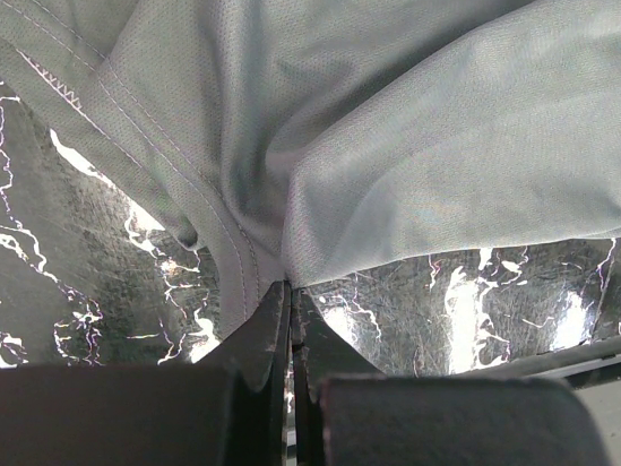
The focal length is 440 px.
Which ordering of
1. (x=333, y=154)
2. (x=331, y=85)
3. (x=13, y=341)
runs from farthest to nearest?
1. (x=13, y=341)
2. (x=331, y=85)
3. (x=333, y=154)

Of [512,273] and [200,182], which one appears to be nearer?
[200,182]

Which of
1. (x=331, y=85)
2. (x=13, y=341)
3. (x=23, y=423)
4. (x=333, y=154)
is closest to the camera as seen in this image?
(x=23, y=423)

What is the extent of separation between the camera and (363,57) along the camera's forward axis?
0.584 ft

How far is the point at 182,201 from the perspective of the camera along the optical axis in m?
0.192

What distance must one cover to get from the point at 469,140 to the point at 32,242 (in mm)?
197

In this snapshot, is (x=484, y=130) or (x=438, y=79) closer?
(x=438, y=79)

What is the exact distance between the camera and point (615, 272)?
0.898ft

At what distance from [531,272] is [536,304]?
0.091 ft

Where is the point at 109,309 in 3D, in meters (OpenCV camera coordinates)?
(-0.100, 0.038, 0.214)

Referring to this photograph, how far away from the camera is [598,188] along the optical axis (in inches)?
8.99

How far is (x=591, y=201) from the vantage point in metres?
0.231

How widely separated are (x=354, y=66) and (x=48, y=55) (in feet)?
0.382

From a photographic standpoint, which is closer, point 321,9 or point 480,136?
point 321,9

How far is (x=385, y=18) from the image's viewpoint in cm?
17.4

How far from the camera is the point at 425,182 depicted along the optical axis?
0.622ft

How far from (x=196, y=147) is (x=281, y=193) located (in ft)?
0.134

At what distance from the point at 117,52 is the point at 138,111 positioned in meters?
0.023

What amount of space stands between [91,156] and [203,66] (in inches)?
2.36

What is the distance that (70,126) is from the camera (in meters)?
0.172

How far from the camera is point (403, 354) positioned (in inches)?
10.53

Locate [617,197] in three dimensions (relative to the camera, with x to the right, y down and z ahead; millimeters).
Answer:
(159, -19, 232)

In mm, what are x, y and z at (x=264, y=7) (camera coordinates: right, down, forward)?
(-17, -82, 159)
